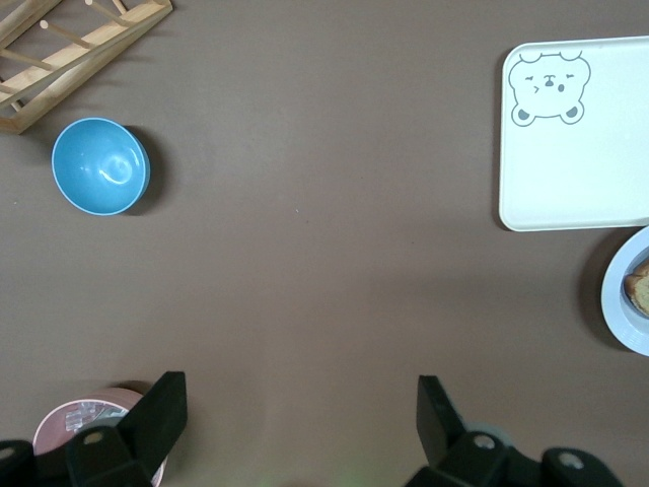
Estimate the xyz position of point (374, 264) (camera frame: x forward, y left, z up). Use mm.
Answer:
(617, -73, -25)

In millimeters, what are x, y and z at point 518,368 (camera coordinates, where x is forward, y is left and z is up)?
(640, -313, -198)

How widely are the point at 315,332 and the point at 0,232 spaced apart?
0.53 metres

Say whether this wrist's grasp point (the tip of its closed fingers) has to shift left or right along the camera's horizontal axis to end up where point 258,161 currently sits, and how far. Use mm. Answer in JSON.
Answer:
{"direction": "left", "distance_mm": 95}

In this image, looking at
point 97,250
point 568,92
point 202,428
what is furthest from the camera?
point 202,428

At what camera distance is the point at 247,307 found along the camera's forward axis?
0.63m

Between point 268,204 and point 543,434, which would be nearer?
point 268,204

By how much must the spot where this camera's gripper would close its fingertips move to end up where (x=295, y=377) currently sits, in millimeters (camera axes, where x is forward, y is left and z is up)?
(488, 43, -154)

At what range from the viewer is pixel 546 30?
1.813 ft

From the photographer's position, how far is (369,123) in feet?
1.91

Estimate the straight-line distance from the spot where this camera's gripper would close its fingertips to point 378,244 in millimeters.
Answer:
461

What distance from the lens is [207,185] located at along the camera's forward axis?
1.977ft

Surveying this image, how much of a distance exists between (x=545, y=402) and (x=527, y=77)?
1.689 ft

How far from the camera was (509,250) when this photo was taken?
607mm

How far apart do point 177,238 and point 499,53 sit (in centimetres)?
55.3

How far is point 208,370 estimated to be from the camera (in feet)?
2.15

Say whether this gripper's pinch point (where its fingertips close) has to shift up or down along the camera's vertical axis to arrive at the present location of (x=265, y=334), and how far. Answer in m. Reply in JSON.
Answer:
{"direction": "down", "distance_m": 0.078}

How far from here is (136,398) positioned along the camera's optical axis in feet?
2.04

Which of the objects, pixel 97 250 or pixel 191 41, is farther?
pixel 97 250

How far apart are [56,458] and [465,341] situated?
2.015 feet

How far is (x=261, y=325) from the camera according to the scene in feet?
2.10

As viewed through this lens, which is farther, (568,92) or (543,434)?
(543,434)

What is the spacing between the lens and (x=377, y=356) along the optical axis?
0.64m

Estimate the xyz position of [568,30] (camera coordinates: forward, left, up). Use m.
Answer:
(0.552, -0.341, 0.307)

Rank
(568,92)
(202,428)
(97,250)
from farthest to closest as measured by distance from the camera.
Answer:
(202,428), (97,250), (568,92)

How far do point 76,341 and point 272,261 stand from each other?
14.21 inches

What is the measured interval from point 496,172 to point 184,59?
492 millimetres
